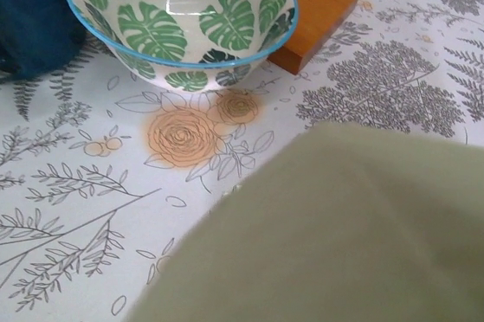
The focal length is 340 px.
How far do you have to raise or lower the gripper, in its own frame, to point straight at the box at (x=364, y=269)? 6.1 centimeters down.
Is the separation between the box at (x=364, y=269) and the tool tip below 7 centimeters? No.
